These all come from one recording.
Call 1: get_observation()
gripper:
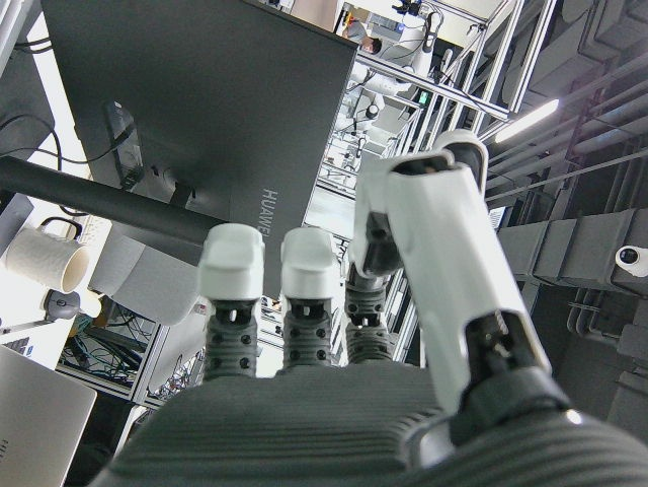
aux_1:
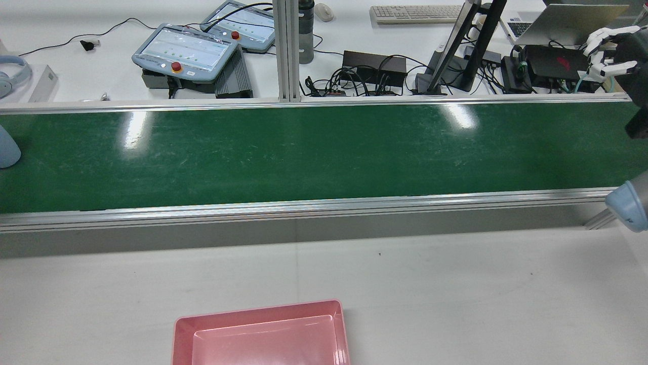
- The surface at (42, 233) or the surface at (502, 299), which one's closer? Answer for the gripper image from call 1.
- Pretty sure it's the surface at (502, 299).
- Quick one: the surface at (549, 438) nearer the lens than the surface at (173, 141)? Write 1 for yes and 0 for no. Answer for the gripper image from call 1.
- 1
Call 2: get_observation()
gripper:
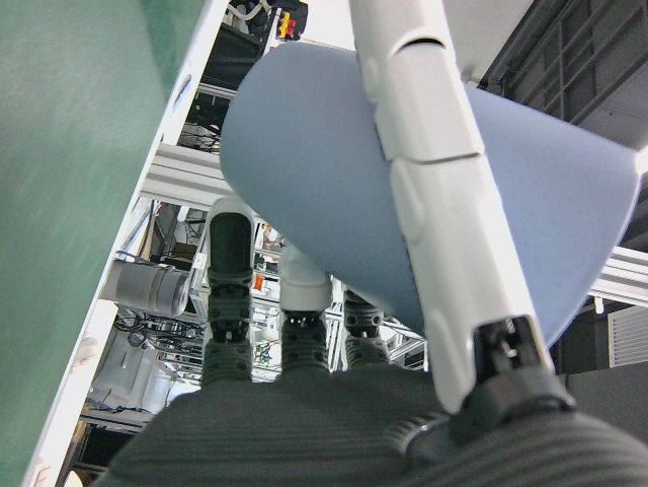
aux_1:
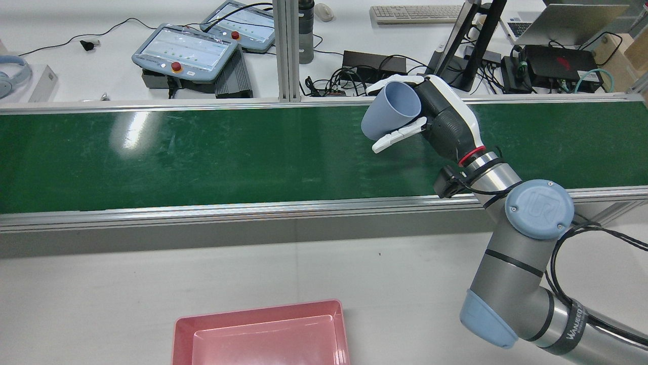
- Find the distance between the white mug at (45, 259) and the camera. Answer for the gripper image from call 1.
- Looks like 724 millimetres.
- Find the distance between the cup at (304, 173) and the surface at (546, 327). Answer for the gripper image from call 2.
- Around 72 millimetres, point to point.
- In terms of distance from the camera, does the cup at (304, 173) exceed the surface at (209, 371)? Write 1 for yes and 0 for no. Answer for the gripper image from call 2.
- 0
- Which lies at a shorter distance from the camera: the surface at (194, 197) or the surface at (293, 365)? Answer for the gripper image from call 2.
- The nearer one is the surface at (293, 365).
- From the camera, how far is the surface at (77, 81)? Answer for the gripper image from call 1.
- Close to 529 millimetres.
